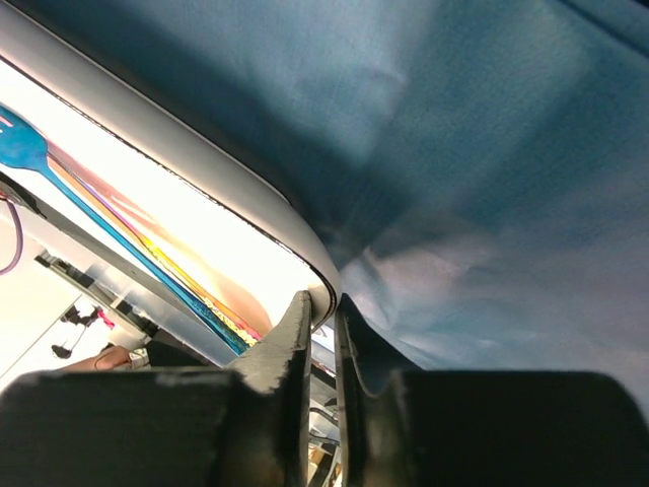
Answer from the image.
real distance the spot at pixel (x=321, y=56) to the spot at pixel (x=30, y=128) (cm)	18
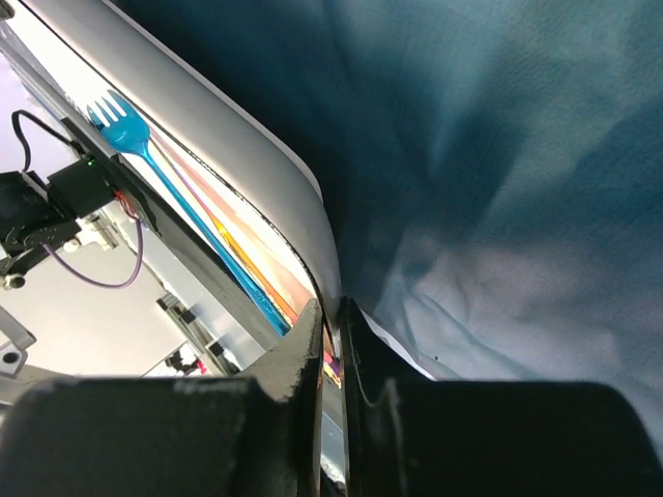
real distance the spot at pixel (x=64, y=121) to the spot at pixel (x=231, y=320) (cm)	35
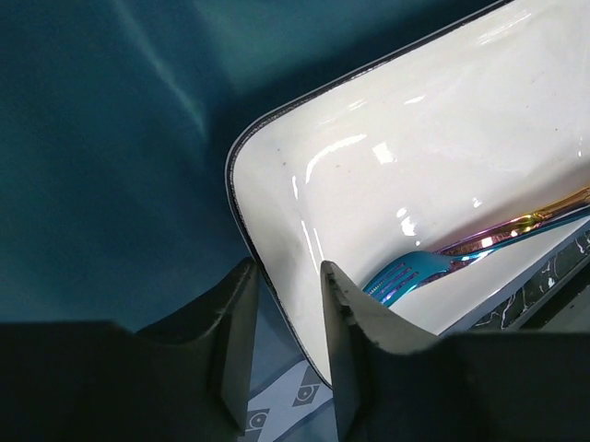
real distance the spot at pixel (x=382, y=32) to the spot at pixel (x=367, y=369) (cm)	14
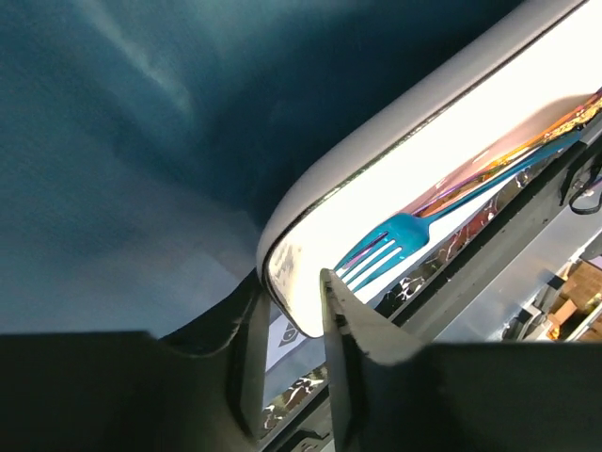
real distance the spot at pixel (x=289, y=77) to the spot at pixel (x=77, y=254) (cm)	10
